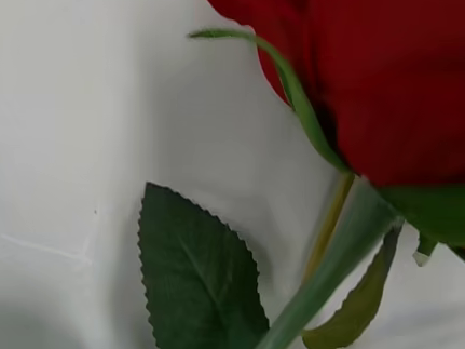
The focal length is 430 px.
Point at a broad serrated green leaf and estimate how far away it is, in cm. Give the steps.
Position in the image: (203, 300)
Edges: (146, 293), (256, 271)
Span in the image = √((256 − 146)² + (293 − 271)²) = 112 px
True span ≈ 3.2 cm
Depth = focal length × true span ÷ span in the image = 430 × 3.2 ÷ 112 = 12.3 cm
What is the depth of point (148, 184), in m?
0.116
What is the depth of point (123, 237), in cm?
12.5
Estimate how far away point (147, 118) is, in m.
0.109
